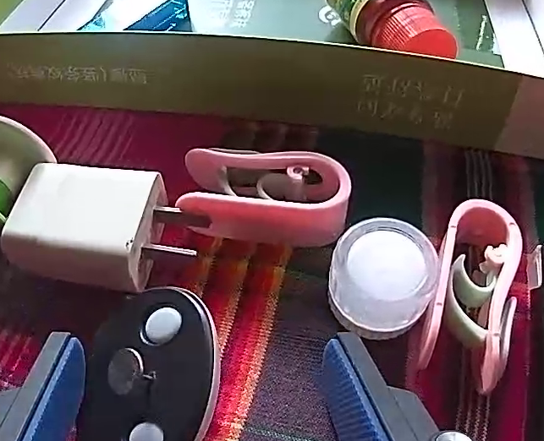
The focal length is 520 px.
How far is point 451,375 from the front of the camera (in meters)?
0.125

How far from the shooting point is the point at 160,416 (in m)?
0.101

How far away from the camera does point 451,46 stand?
0.170 m

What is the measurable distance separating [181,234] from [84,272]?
32 mm

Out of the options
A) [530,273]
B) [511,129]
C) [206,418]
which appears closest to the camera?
[206,418]

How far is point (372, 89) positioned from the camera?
15.9 cm

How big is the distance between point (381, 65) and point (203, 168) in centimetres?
6.2

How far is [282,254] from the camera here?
0.147 meters

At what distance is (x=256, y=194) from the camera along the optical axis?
148 mm

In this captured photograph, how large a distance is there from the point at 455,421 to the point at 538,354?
0.026 metres

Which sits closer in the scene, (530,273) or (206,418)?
(206,418)

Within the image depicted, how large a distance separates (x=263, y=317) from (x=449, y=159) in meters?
0.083

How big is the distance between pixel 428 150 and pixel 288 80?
5.3 centimetres

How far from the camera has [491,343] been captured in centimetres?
11.3

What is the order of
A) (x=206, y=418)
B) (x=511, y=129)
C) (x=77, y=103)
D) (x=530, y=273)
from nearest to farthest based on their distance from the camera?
1. (x=206, y=418)
2. (x=530, y=273)
3. (x=511, y=129)
4. (x=77, y=103)

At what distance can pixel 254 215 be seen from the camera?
0.139 metres

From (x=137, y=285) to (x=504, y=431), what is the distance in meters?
0.103

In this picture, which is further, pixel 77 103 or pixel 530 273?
pixel 77 103

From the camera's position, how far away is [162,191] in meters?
0.145

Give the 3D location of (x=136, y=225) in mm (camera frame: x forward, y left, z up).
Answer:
(131, 35, -1)

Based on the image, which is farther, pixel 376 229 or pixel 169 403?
pixel 376 229

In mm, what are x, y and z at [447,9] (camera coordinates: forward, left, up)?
(221, -85, 97)

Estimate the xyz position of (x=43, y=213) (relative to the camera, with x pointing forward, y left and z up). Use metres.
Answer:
(0.133, 0.062, 0.002)
